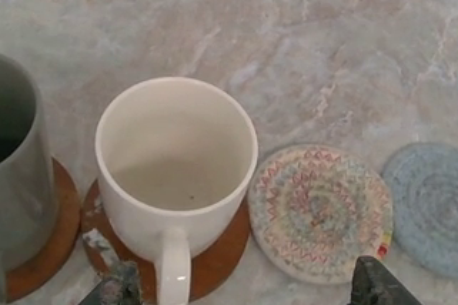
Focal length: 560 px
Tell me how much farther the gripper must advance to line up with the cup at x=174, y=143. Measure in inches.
8.6 in.
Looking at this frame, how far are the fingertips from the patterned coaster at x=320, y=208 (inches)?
12.1 in.
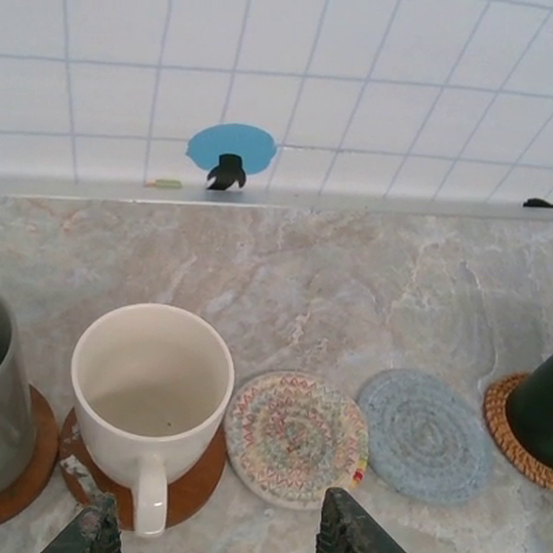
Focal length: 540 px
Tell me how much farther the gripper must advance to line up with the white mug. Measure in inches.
8.3 in.
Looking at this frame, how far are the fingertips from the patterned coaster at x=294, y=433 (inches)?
11.7 in.
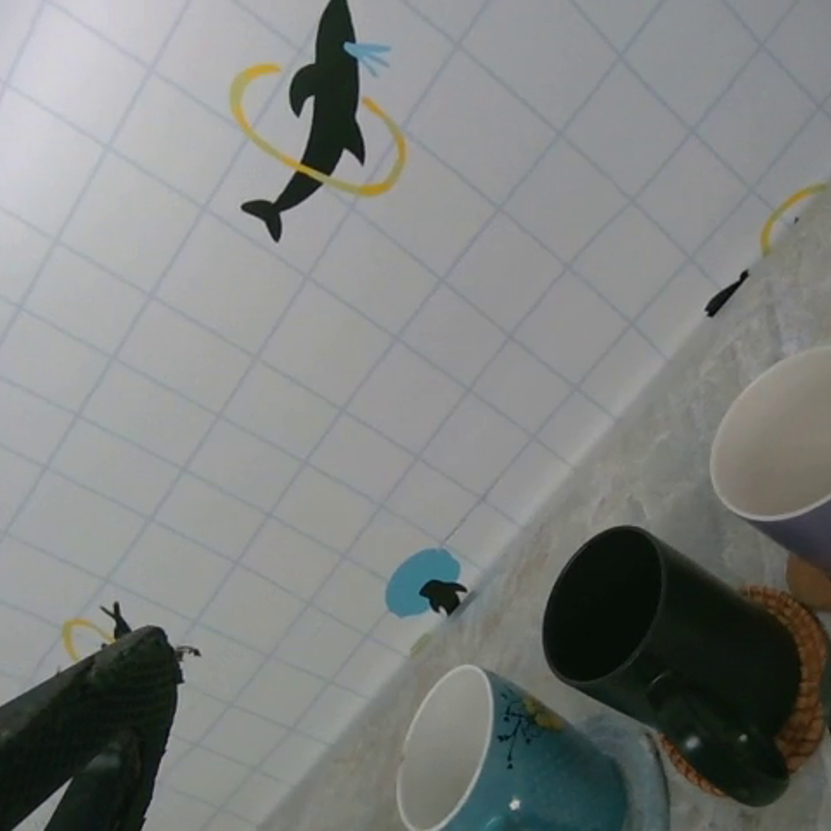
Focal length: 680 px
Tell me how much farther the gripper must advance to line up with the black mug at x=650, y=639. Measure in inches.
5.6 in.
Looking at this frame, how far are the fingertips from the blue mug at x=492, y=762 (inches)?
9.8 in.
